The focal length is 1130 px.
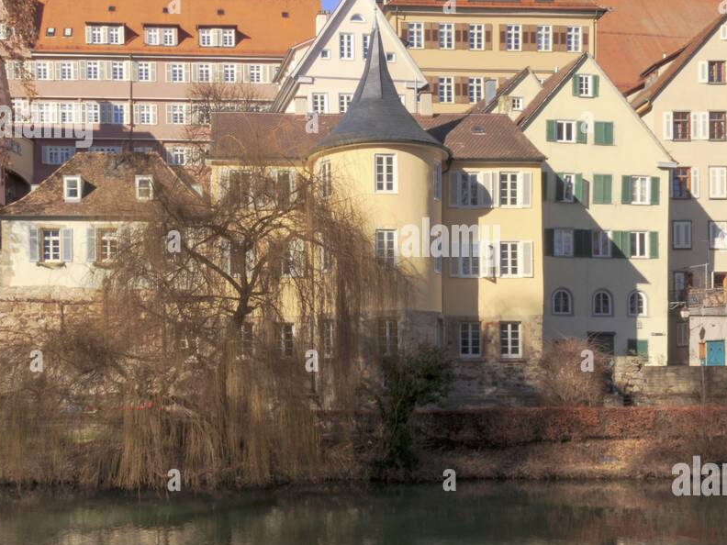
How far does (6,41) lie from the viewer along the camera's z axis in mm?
36591

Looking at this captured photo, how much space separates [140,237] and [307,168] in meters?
8.84

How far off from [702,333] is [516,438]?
11812 millimetres

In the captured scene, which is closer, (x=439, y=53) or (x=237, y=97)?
(x=439, y=53)

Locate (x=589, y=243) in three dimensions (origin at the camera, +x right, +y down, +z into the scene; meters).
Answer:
(8.05, -1.03, 39.70)

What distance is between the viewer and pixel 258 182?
2675cm

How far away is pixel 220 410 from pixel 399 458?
5.75m

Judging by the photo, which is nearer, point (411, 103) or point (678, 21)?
point (411, 103)

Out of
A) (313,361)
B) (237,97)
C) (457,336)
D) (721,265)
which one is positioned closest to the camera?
(313,361)

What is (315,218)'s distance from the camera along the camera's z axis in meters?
26.7

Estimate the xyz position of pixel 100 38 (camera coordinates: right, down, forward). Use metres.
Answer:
(-15.78, -14.07, 69.53)

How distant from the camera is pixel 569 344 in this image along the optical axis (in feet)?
111

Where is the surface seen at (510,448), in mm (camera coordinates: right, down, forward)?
(4036, 4824, 30680)

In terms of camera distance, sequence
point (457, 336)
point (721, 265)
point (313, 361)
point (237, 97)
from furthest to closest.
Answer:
point (237, 97)
point (721, 265)
point (457, 336)
point (313, 361)

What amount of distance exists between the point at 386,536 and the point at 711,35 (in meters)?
29.3

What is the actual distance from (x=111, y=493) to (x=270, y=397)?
442 cm

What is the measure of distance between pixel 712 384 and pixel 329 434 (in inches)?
513

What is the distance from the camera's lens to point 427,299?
35.3 m

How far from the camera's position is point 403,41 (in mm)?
51260

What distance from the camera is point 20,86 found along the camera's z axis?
67.7 m

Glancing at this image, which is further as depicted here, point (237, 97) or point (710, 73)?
point (237, 97)

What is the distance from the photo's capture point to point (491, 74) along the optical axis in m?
51.6

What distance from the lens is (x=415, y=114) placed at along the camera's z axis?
44.5 metres
